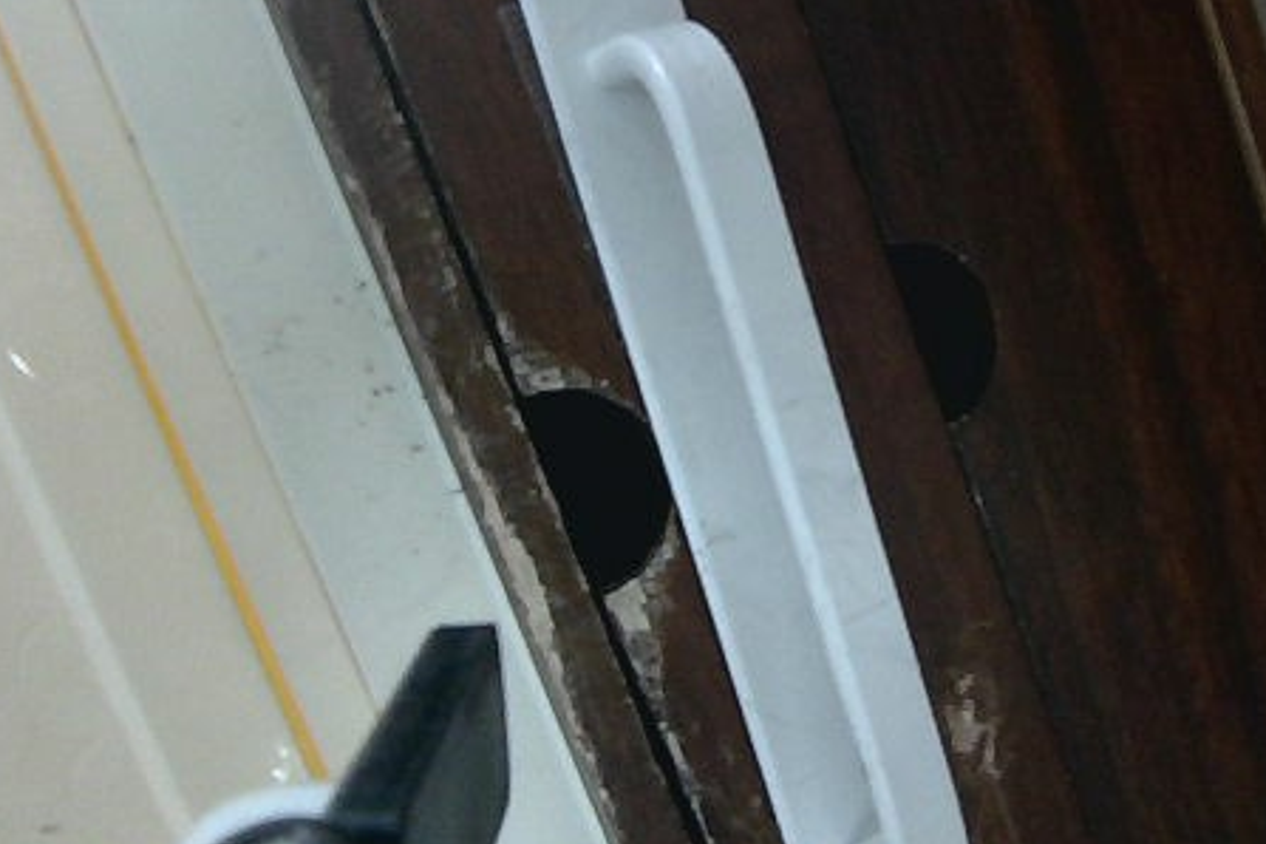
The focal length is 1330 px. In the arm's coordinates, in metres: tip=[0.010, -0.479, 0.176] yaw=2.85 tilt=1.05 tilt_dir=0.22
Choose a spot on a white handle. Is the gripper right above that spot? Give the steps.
White handle: at (647, 94)
Going straight down, the gripper lands: right of the image
Offset right in the image ≈ -0.110 m
Offset up in the image ≈ 0.016 m
Image right, in the arm's axes = (cos(yaw), sin(yaw)) = (cos(2.85), sin(2.85)) = (-0.958, 0.287)
Image up, in the arm's axes = (-sin(yaw), cos(yaw)) = (-0.287, -0.958)
Move = offset right · image right + offset up · image up = -0.110 · (-0.958, 0.287) + 0.016 · (-0.287, -0.958) = (0.101, -0.047) m
New position = tip + move = (0.010, -0.479) + (0.101, -0.047) = (0.111, -0.526) m
Distance to move = √(0.101² + (-0.047)²) = 0.111 m
Lined up (within 0.02 m)? 0.111 ≥ 0.02, so no
